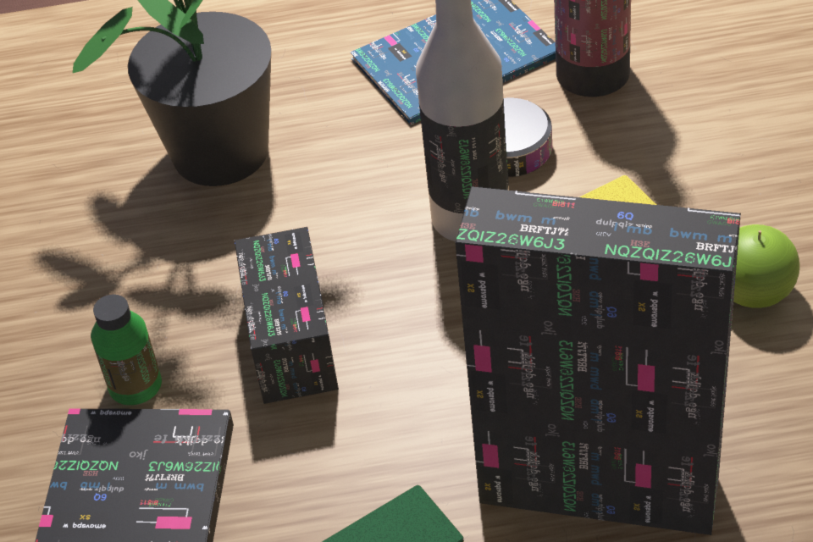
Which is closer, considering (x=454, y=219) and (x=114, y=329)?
(x=114, y=329)

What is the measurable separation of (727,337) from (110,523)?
1.766ft

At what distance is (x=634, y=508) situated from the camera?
1380 millimetres

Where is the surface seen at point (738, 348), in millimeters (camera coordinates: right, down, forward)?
(292, 68, 1512)

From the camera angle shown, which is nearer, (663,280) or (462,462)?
(663,280)

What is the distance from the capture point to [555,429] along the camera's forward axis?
4.350 ft

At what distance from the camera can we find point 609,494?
4.504ft

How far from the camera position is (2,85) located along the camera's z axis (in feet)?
6.036

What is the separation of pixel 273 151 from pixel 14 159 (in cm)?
26.7

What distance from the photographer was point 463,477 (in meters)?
1.443

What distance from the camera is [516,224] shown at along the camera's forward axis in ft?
3.934

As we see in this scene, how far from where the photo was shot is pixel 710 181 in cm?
165.3

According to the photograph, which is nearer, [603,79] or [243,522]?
[243,522]

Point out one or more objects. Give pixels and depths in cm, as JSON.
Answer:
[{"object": "box", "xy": [597, 354], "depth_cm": 124.8}]

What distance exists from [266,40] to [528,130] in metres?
0.268

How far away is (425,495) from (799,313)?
390 mm

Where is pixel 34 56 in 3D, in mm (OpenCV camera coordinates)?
(-405, -233, 1869)

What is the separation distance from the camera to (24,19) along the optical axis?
1.915 meters
